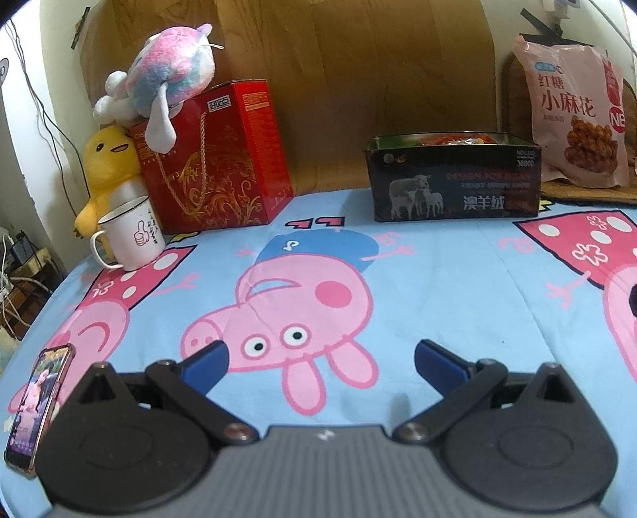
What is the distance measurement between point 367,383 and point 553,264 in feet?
0.643

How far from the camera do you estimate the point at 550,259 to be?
0.701 ft

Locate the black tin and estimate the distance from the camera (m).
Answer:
(454, 179), 0.283 m

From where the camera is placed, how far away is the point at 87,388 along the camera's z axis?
6.4 cm

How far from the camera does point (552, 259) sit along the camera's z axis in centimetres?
21.1

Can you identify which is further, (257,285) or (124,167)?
(124,167)

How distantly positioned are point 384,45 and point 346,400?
448 millimetres

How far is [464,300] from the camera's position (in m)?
0.203

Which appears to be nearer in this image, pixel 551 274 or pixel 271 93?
pixel 551 274

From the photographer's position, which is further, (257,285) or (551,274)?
(257,285)

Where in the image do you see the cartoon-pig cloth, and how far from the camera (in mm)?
(438, 287), 220 mm

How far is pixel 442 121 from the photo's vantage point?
1.304 feet

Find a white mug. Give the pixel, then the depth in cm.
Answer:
(134, 234), 34.2 cm

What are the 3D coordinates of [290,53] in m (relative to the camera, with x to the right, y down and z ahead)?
(-0.054, -0.336, 0.360)

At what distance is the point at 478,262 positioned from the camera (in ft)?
0.767

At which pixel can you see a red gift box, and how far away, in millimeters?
(215, 159), 354 millimeters

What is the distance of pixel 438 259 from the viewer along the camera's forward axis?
249 millimetres

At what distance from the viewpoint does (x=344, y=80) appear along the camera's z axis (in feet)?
1.238

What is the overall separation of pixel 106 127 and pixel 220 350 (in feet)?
1.551

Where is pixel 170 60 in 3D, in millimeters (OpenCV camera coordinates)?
(-200, -276, 270)

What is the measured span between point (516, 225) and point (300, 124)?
347mm
